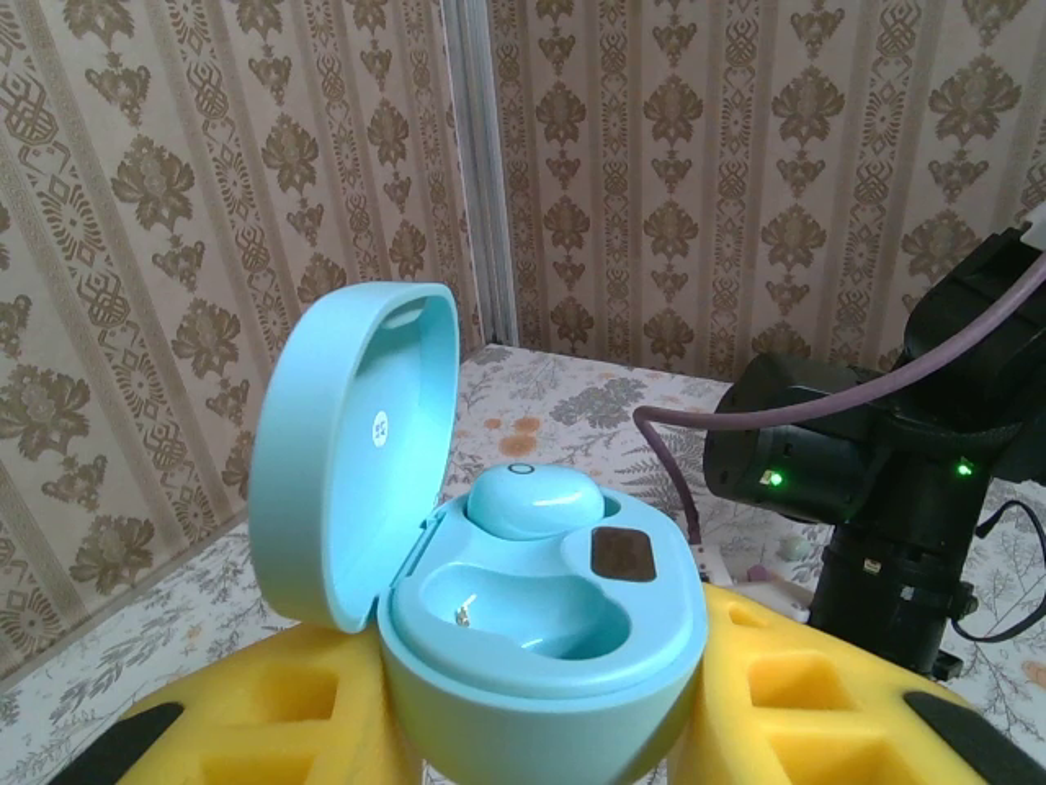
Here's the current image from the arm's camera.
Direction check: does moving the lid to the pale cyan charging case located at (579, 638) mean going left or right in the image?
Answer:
right
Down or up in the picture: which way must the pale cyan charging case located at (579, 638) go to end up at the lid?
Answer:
up
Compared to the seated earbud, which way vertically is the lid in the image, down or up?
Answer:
up
